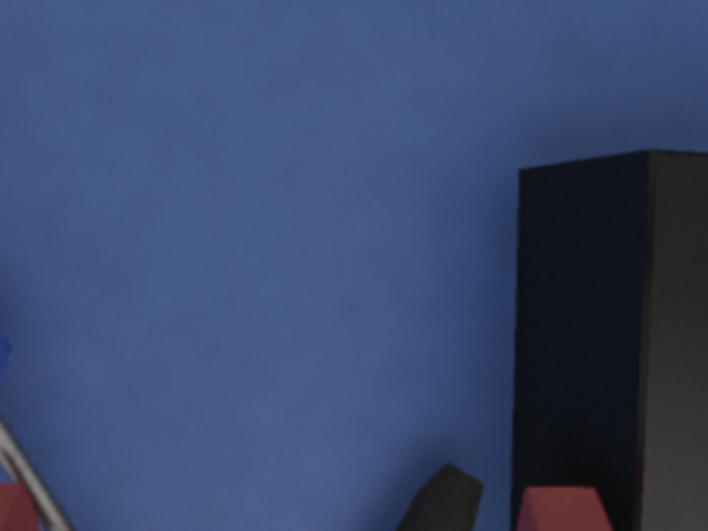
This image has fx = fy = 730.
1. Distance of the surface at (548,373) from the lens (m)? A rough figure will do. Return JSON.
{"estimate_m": 0.13}
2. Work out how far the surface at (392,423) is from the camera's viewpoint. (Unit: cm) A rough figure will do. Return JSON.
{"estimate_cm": 13}
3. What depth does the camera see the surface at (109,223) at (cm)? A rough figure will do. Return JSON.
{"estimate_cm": 11}
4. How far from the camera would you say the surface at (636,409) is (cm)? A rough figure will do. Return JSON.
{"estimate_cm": 11}
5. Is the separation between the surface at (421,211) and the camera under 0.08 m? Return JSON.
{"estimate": false}
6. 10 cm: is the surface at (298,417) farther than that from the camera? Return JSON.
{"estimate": true}
